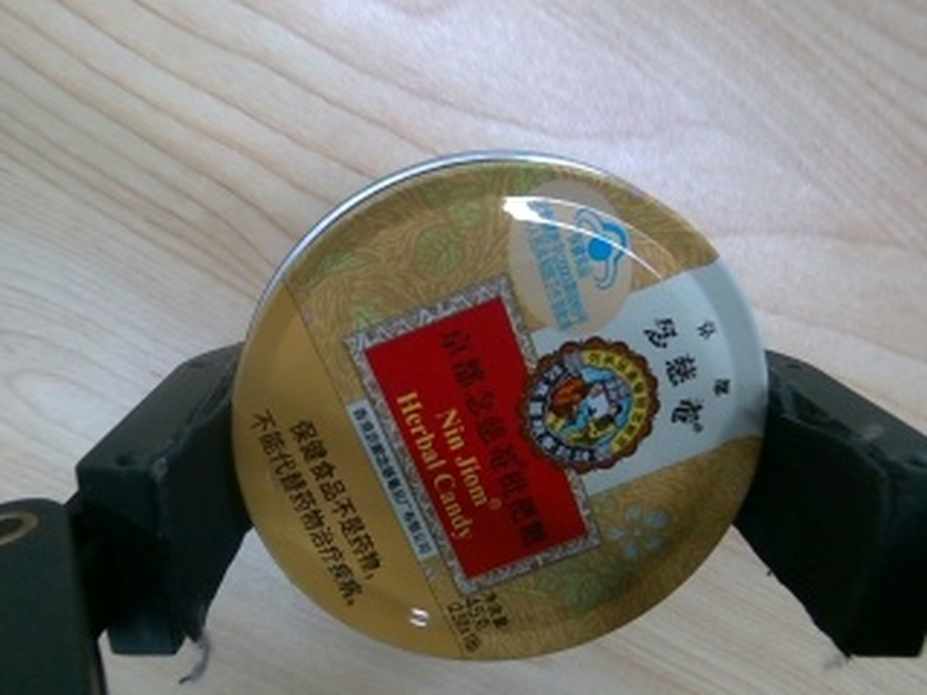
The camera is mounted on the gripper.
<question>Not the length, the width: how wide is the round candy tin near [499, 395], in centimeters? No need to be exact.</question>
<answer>approximately 6 centimeters</answer>
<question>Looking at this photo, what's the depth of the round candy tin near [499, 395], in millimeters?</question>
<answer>approximately 70 millimeters</answer>
